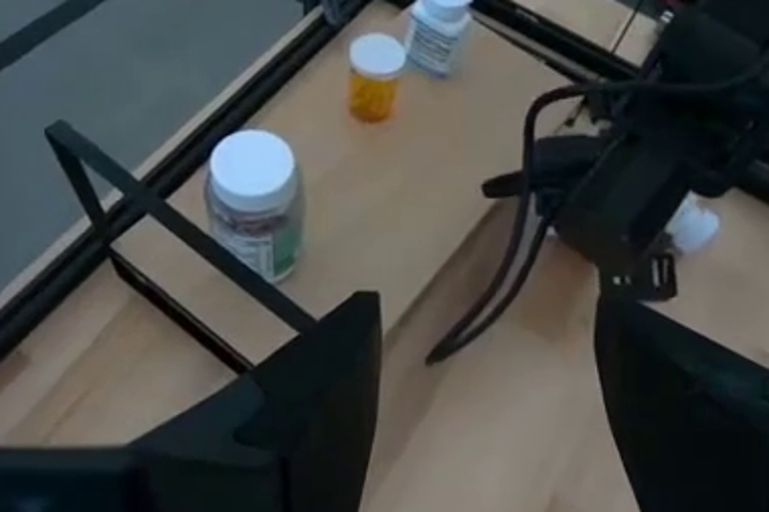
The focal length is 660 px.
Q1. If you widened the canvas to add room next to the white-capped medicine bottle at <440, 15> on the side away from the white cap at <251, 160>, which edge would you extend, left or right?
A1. Right.

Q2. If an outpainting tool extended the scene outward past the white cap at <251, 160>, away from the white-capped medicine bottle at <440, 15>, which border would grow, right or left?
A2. Left.

